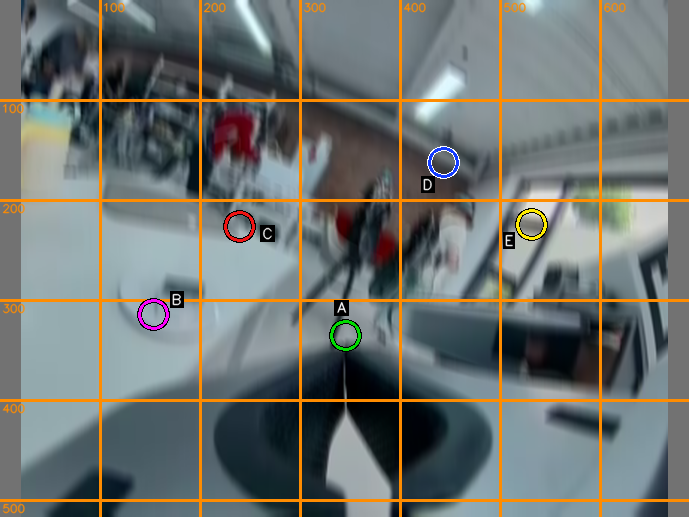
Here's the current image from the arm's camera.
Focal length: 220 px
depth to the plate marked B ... 0.23 metres
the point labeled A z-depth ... 1.90 metres
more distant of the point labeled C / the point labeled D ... the point labeled D
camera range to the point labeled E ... 2.57 metres
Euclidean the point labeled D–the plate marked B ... 4.50 metres
